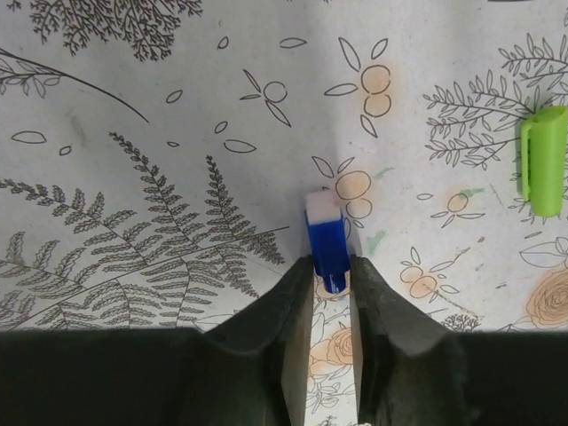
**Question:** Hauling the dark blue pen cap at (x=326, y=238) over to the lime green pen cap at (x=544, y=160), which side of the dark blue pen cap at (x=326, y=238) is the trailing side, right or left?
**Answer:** left

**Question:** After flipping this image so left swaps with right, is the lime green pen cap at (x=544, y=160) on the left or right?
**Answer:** left

